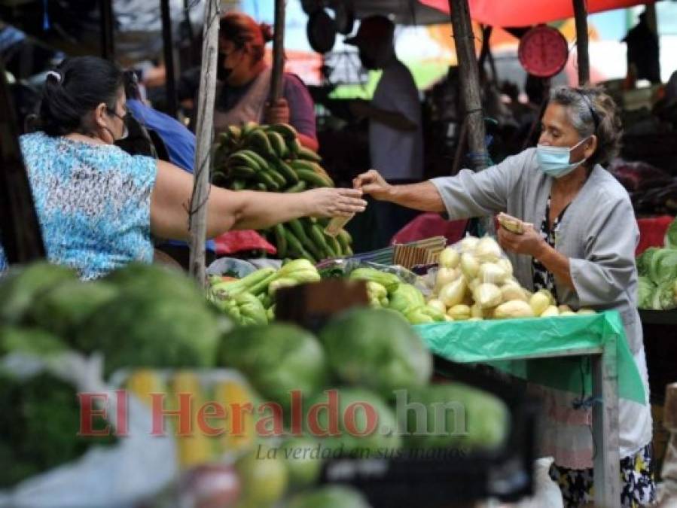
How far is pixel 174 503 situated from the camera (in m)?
2.91

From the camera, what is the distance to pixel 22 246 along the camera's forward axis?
4.29m

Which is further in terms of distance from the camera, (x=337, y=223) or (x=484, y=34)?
(x=484, y=34)

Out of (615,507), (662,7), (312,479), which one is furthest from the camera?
(662,7)

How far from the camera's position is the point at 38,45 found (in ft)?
94.1

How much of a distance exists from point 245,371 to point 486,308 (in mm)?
4172

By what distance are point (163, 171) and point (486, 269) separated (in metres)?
1.14

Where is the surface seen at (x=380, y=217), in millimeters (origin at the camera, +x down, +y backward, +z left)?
(-236, -14977, -270)

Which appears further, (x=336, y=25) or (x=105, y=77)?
(x=336, y=25)

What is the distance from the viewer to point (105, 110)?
7.52m

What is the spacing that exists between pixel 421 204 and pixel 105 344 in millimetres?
5452

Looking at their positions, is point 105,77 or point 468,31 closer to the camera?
point 105,77

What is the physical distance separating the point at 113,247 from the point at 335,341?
387cm

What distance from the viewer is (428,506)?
121 inches

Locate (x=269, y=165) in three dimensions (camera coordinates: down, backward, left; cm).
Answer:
(-42, -1118, 33)

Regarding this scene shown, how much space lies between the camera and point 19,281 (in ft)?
12.5

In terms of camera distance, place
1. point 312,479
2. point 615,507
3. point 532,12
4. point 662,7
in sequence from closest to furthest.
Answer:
point 312,479 → point 615,507 → point 532,12 → point 662,7

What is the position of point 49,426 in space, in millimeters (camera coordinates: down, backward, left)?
(226, -3061, 378)

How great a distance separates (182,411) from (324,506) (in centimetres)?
26

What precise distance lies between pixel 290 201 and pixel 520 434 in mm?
3833

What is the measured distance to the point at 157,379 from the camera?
3.21 m

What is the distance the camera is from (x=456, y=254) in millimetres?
8016

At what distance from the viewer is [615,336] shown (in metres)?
7.23
